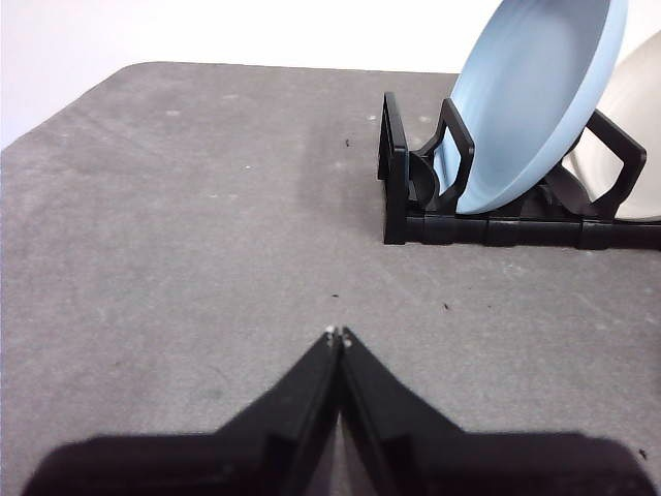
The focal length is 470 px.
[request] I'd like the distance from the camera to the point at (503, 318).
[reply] 298 mm
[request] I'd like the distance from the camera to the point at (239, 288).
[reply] 312 mm
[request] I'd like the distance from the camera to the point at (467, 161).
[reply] 327 mm
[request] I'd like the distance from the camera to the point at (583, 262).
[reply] 347 mm
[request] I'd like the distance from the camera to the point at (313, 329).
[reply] 286 mm
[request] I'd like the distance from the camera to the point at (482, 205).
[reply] 321 mm
